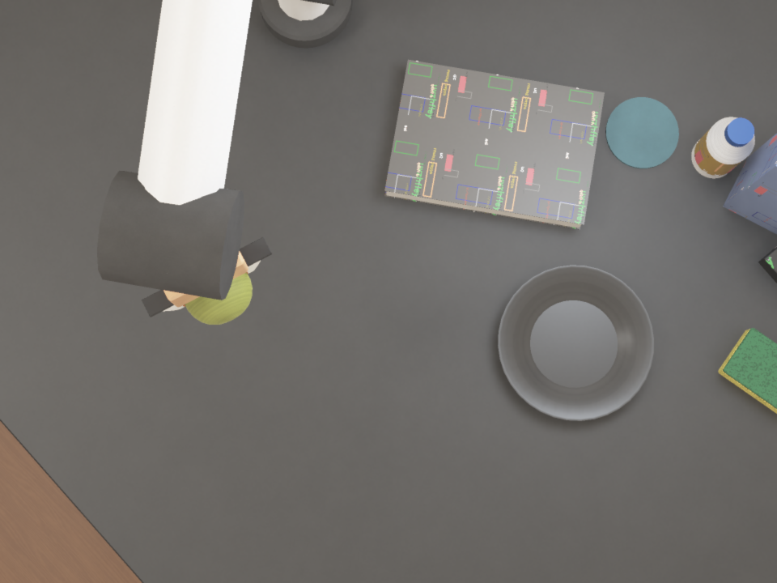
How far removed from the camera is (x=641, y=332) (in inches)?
58.48

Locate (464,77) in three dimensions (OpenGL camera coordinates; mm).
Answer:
(90, 253, -1510)

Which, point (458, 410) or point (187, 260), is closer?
point (187, 260)

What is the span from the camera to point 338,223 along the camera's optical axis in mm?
1519

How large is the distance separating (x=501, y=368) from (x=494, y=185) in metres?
0.214

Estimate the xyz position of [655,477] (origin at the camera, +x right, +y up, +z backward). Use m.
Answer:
(0.310, -0.215, -1.479)

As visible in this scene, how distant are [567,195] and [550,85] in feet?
0.439

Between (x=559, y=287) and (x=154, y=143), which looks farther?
(x=559, y=287)

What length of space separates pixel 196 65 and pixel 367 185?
60.7cm

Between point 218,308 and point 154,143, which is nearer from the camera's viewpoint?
point 154,143

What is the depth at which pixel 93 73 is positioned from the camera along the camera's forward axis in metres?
1.543

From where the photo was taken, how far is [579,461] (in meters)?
1.482

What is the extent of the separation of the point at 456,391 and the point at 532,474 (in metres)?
0.130

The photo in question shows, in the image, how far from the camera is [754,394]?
4.837ft

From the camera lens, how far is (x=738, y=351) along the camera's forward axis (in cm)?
147.2

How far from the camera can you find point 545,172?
4.906 feet

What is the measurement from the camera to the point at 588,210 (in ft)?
4.992
